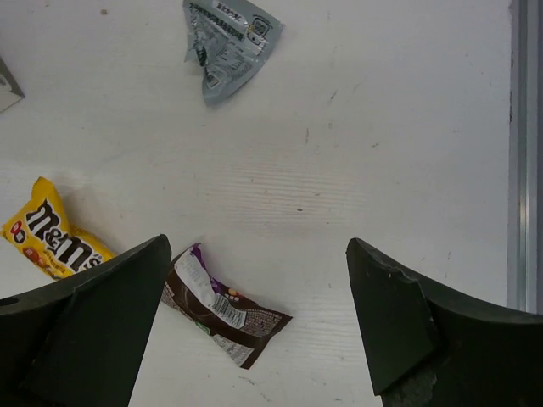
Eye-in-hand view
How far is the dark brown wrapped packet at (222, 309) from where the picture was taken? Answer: 10.3 inches
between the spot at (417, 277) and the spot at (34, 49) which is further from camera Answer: the spot at (34, 49)
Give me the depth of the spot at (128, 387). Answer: 4.3 inches
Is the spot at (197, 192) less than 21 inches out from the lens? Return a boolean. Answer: true
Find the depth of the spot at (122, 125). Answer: 12.2 inches
